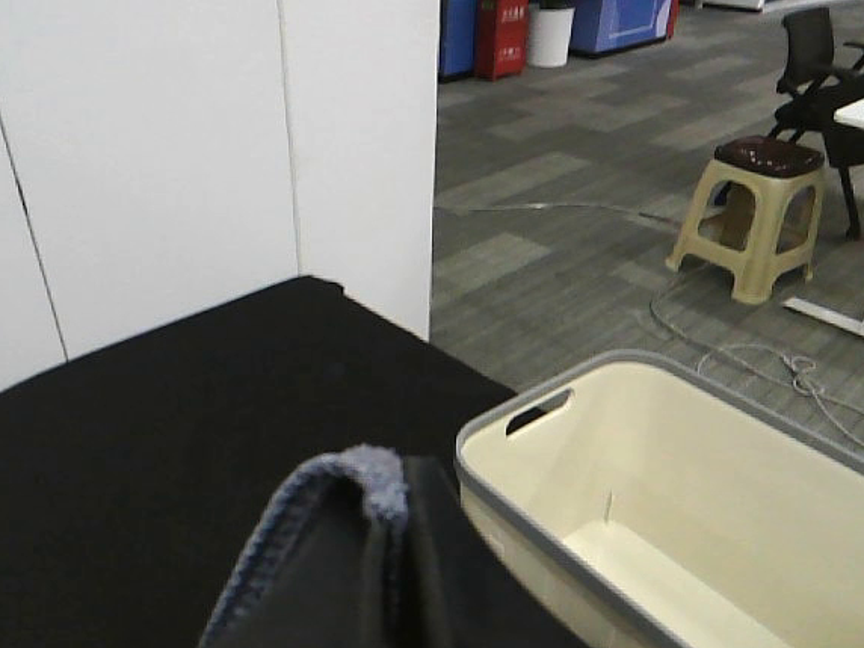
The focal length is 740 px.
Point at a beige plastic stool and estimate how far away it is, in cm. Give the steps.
Position in the image: (754, 200)
Opposite edges: (732, 283), (789, 142)
Size in the image = √((789 − 732)² + (283 − 142)²) = 152 px
Real size ≈ 52.1 cm
Distance from the camera = focal length × real size ÷ size in the image = 740 × 52.1 ÷ 152 = 253.6 cm
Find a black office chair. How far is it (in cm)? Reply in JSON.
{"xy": [817, 50], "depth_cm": 283.5}
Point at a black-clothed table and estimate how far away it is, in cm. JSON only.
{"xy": [111, 488], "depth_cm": 83.2}
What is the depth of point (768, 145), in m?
2.576
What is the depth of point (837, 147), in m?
2.675
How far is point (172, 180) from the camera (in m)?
1.061
